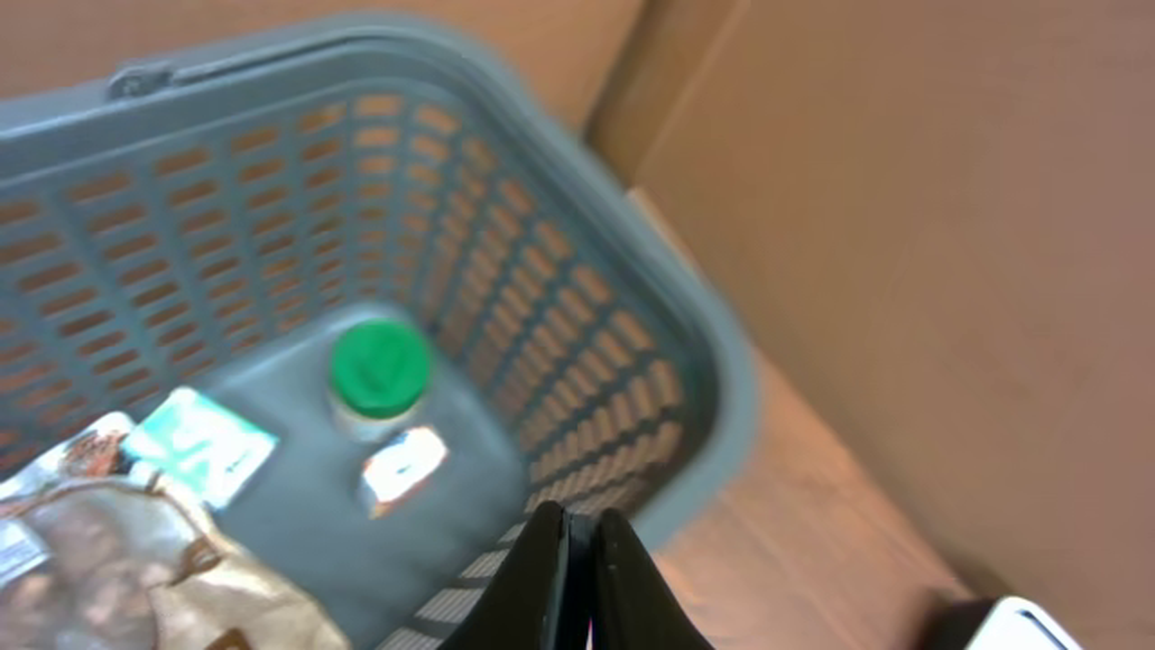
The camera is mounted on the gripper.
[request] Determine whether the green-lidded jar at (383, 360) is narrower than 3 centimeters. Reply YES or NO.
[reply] NO
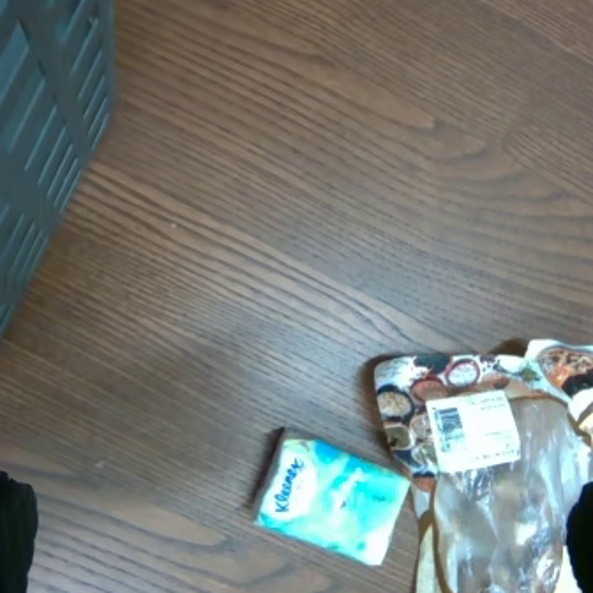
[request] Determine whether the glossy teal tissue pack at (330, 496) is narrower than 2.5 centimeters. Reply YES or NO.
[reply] NO
